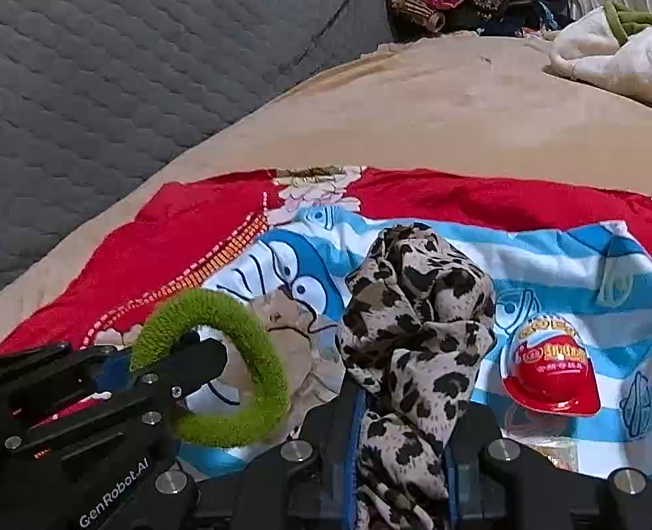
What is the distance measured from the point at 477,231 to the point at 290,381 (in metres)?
0.158

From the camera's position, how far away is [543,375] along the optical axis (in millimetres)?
181

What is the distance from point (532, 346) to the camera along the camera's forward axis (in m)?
0.192

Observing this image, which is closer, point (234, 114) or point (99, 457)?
point (99, 457)

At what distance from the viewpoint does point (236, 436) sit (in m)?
0.172

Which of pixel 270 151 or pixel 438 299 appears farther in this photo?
pixel 270 151

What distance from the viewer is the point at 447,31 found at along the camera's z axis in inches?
54.17

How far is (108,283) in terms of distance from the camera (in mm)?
392

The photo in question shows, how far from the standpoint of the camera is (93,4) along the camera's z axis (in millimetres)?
567

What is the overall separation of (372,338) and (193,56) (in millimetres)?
875

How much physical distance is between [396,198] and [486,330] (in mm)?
321

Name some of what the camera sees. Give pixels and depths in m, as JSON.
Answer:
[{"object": "leopard-print fabric scrunchie", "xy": [416, 333], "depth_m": 0.093}]

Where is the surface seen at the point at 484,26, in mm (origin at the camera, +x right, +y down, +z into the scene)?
(580, -944, 1334)

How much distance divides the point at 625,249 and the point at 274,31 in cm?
100.8

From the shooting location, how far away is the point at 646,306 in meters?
0.184

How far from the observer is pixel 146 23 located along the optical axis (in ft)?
2.198

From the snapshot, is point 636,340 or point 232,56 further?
point 232,56

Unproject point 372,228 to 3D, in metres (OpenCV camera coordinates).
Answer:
(0.035, -0.027, 0.309)
